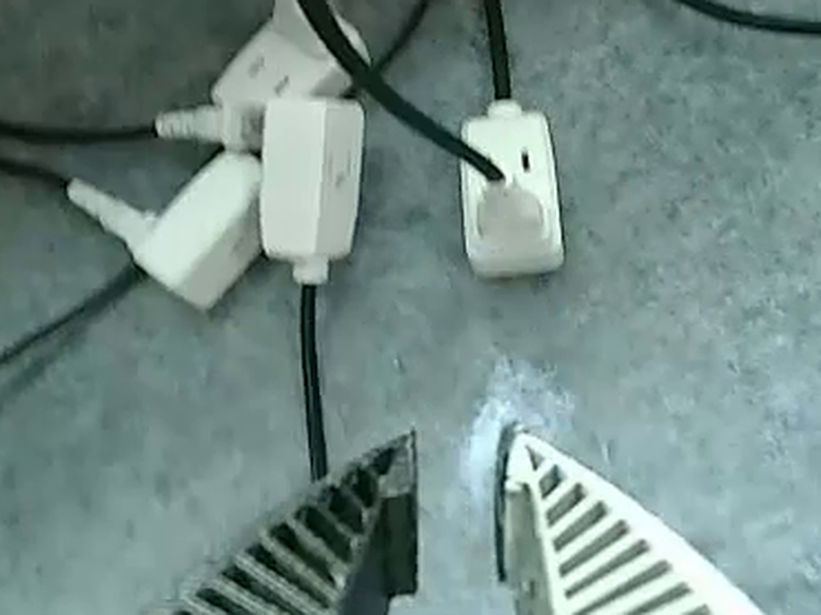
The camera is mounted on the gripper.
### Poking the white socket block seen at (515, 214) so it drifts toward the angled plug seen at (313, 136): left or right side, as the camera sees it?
Right.

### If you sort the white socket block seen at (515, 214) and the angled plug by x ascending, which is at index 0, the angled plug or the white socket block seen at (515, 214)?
The angled plug.

